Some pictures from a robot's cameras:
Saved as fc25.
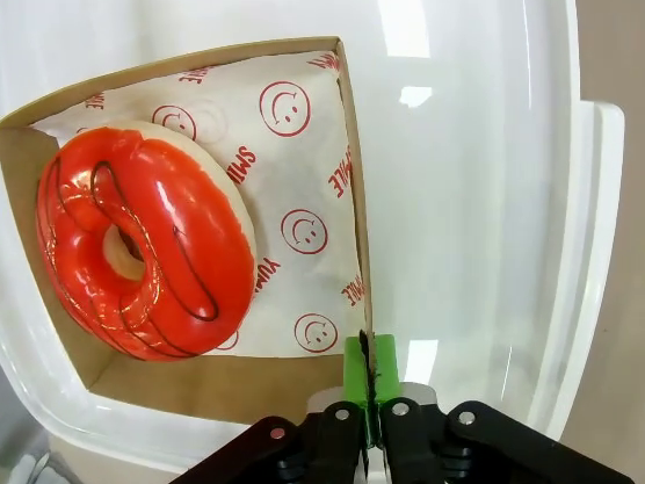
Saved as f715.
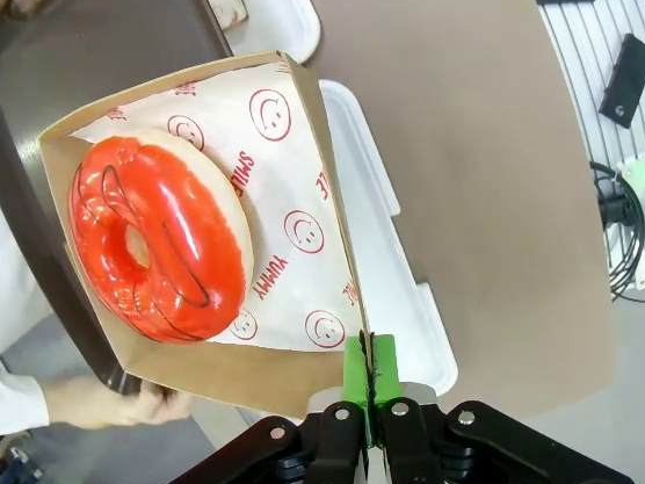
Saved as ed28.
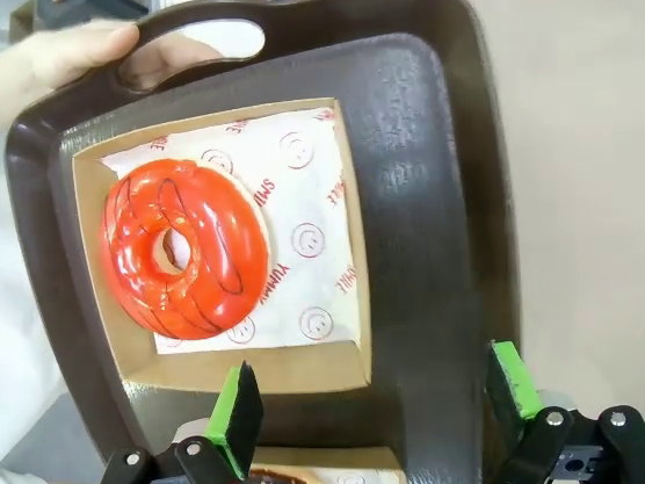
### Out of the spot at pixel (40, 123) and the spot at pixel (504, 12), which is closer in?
The spot at pixel (40, 123).

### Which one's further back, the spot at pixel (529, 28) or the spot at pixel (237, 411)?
The spot at pixel (529, 28).

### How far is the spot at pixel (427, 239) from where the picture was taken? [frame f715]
~52.4 cm.

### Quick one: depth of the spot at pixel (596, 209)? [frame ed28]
~43.0 cm.

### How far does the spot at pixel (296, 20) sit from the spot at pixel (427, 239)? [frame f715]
~30.8 cm.

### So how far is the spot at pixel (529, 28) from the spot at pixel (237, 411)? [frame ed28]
~48.6 cm.

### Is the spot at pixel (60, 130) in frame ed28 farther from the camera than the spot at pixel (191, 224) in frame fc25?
Yes.

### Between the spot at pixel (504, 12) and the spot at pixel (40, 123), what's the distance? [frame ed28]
~46.8 cm.

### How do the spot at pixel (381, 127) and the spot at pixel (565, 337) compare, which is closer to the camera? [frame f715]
The spot at pixel (381, 127).

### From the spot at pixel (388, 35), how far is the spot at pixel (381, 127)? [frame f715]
~11.1 cm.

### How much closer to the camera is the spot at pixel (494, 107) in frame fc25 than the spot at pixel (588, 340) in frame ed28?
31.6 cm.

